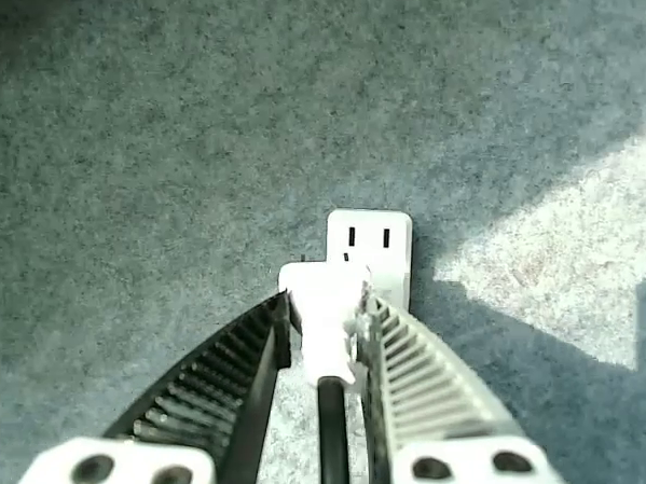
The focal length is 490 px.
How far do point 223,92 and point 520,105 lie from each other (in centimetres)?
11.4

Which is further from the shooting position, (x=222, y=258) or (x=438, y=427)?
(x=222, y=258)

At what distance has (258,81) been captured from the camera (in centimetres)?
19.3

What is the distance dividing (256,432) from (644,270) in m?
0.159

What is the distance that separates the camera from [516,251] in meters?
0.185

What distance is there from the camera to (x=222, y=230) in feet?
0.645

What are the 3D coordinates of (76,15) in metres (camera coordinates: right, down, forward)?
(-0.101, -0.093, 0.199)

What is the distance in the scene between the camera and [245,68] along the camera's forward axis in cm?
19.3

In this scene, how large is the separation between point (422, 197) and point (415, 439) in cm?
12.0

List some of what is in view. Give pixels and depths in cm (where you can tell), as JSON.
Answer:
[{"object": "white outlet block", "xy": [368, 242], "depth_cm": 17.0}, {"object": "black cord", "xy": [332, 433]}, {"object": "white two-prong plug", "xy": [323, 322], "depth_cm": 12.6}]

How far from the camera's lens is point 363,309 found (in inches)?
5.04

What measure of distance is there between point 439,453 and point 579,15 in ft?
0.571

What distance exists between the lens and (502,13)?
0.182m

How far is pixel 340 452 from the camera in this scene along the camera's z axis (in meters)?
0.103

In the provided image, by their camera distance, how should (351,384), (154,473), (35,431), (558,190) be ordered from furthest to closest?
1. (35,431)
2. (558,190)
3. (351,384)
4. (154,473)

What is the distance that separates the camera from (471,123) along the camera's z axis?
185 mm

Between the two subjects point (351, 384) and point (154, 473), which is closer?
point (154, 473)

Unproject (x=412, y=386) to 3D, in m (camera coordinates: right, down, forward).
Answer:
(0.017, 0.028, 0.095)
